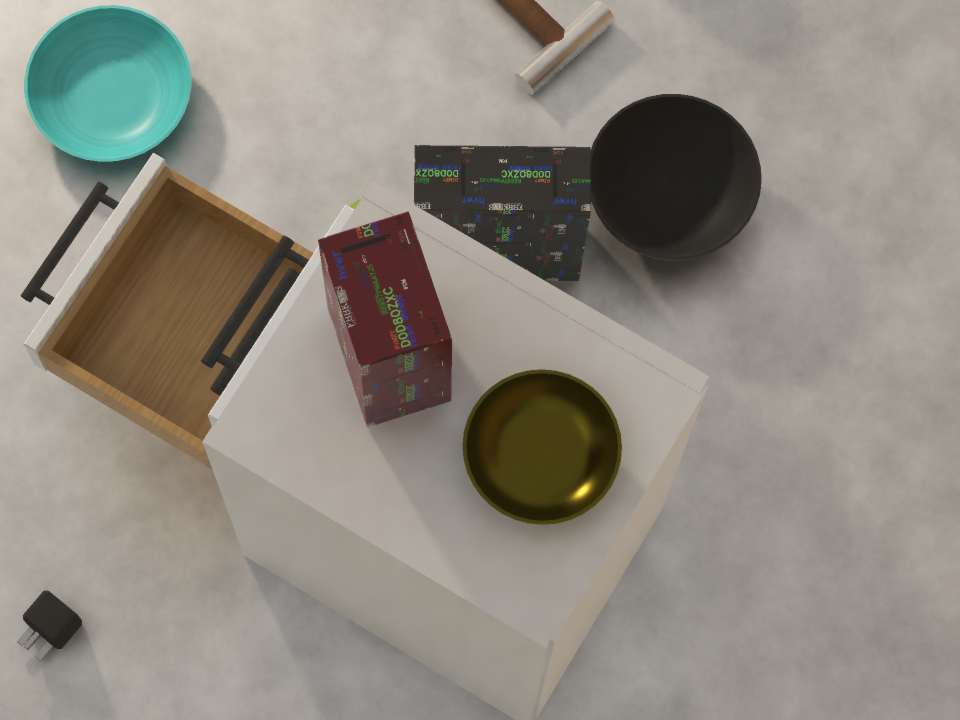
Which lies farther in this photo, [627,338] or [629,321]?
[629,321]

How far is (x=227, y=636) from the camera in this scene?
8.055ft

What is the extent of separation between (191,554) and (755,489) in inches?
20.76

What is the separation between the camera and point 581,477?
6.681 feet

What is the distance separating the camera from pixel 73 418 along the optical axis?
250.7 cm

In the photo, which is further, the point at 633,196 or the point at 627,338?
the point at 633,196

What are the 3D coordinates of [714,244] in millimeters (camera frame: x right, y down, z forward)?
(221, -109, 2524)

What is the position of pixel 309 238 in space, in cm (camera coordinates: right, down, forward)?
(-16.3, -11.6, 255.8)

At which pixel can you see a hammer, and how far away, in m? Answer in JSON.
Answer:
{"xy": [555, 39], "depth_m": 2.589}

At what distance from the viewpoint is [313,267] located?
6.894 feet

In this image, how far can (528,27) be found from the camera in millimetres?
2601

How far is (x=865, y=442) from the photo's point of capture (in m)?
2.51

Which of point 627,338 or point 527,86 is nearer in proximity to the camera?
point 627,338

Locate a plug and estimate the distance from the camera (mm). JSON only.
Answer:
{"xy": [49, 623], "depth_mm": 2414}

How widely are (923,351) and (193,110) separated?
737 millimetres

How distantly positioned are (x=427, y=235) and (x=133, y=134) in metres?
0.58

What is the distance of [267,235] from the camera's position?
2.30 meters

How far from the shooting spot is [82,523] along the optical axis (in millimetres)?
2481

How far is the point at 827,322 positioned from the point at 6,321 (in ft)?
2.55
